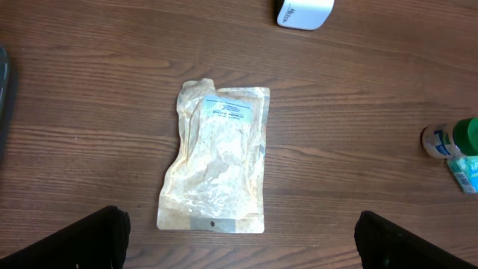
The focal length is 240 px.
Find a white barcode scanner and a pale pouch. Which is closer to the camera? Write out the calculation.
White barcode scanner: pixel (302, 15), depth ≈ 41.8 cm
Pale pouch: pixel (211, 191), depth ≈ 34.6 cm
Depths: 34.6 < 41.8
Closer to the camera: pale pouch
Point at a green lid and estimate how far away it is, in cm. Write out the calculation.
Pixel: (465, 130)
Opposite edges: (465, 119), (465, 154)
Span in the image = 154 - 119 = 35 px
Real span ≈ 6.1 cm
Distance = focal length × real span / span in the image = 240 × 6.1 / 35 = 41.8 cm
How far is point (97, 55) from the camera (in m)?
0.36
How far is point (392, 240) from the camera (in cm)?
7.4
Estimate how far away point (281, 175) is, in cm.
40.3
